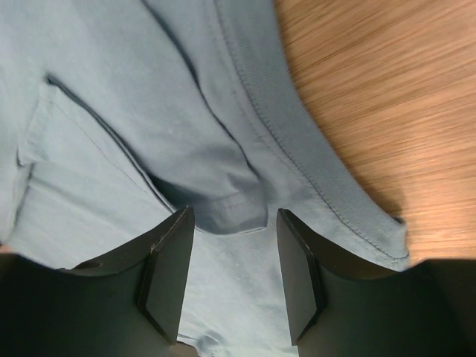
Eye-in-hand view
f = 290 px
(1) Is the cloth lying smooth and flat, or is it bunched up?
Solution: It is bunched up, with several folds and creases.
(2) Report the distance the point at column 234, row 212 lies ahead of the fingertips along the gripper's heading. Use cm. Use a full sentence.
Solution: Along the gripper's pointing direction, the point at column 234, row 212 lies ahead of the fingertips by 1.3 centimetres.
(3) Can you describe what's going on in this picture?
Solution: Two black gripper fingers reach in from the bottom of the view, with their tips at a fold in a grey-blue piece of fabric. The fabric has stitched seams and lies in loose folds on a brown wood-grain surface.
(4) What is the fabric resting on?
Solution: A brown wood-grain surface
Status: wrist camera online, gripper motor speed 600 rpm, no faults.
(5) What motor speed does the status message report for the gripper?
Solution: 600 rpm
